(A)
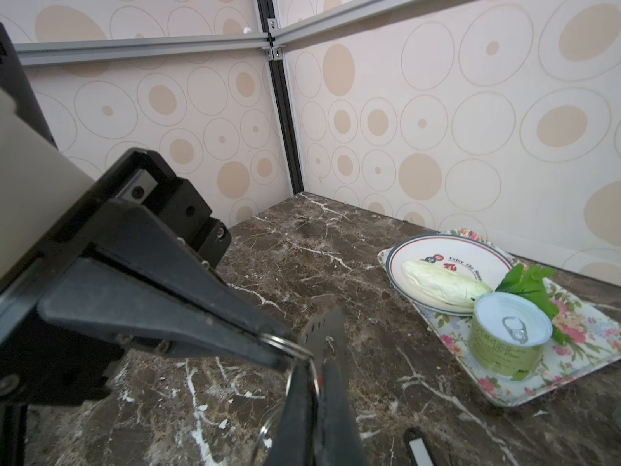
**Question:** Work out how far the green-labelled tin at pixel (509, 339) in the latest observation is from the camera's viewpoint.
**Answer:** 27.9 cm

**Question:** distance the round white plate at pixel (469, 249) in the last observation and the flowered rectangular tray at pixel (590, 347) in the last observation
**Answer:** 19.9 cm

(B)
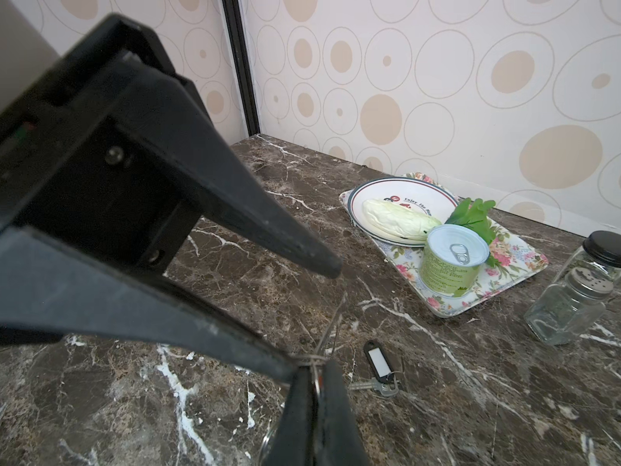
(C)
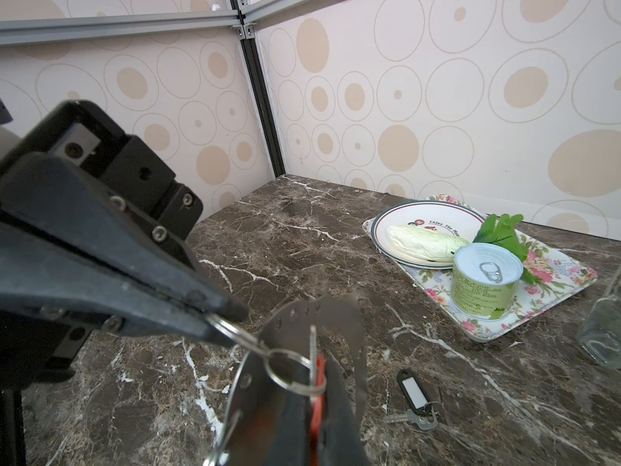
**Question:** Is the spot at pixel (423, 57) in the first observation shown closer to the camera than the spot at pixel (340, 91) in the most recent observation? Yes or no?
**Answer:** Yes

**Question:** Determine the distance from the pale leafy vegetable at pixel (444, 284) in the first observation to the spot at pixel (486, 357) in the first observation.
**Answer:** 10.1 cm

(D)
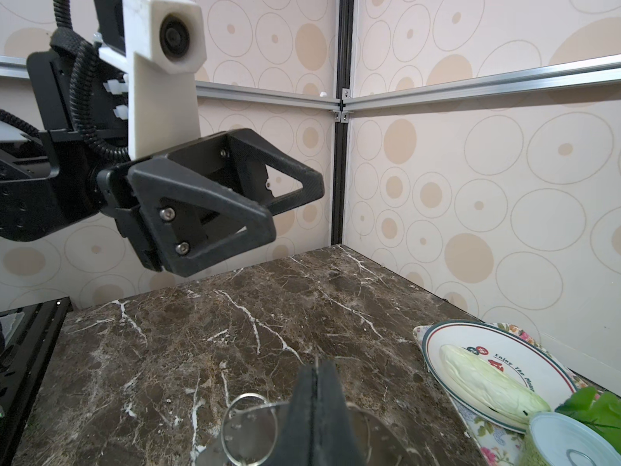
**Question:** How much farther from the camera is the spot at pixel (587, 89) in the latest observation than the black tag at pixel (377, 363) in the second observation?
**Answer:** 8.0 cm

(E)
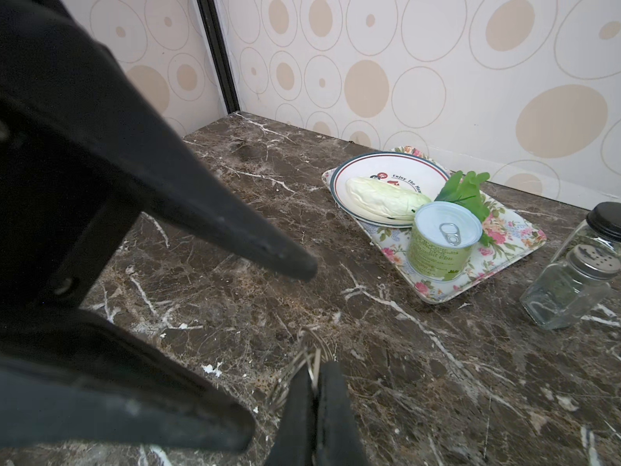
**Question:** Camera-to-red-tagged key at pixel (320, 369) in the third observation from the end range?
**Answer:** 8.6 cm

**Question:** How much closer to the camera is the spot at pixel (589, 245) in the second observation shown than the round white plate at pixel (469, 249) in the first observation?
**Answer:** 19.8 cm

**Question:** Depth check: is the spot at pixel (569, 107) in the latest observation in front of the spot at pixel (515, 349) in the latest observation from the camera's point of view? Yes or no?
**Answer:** No

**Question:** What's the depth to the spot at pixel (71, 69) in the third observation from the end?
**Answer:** 51.9 cm

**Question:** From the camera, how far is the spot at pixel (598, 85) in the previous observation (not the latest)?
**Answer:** 36.4 cm

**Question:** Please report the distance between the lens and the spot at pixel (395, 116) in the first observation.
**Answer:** 58.3 cm

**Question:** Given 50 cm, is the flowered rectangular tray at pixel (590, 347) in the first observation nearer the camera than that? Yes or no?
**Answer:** Yes

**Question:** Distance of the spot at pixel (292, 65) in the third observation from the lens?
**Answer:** 70.5 cm

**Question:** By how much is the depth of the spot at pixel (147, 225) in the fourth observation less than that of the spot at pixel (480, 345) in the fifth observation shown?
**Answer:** 11.6 cm

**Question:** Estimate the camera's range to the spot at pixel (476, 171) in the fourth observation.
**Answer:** 53.0 cm

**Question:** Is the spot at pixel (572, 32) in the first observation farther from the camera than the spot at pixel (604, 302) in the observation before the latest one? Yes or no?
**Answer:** No

